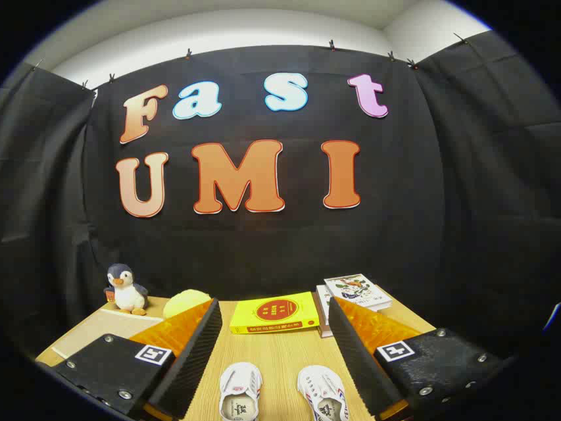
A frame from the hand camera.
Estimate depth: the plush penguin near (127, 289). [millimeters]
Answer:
Roughly 559 millimeters from the viewpoint.
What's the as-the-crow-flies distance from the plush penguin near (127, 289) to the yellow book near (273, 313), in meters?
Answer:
Straight line: 0.511 meters.
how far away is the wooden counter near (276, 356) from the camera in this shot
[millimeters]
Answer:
About 432 millimeters from the camera.
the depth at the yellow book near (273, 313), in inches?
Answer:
I'd estimate 22.7 inches.
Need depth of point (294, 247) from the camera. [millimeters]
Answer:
Around 834 millimeters.
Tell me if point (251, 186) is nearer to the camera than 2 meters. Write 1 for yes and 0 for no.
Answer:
1
